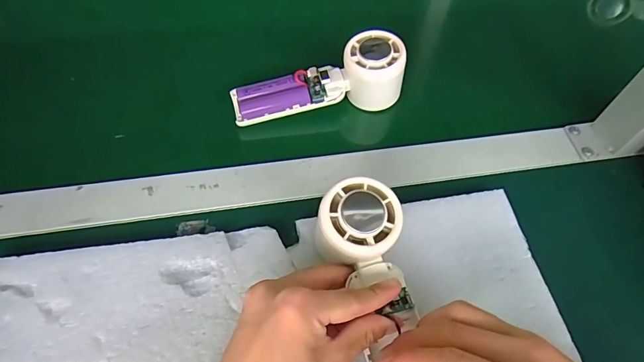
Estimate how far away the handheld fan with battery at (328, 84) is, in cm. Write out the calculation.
Endpoints: (229, 91), (404, 71)
True size ≈ 16.4 cm
Apparent size = √((404 - 229)² + (91 - 71)²) = 176 px
Focal length ≈ 420 px
Distance = focal length · true size / apparent size = 420 · 16.4 / 176 = 39.1 cm
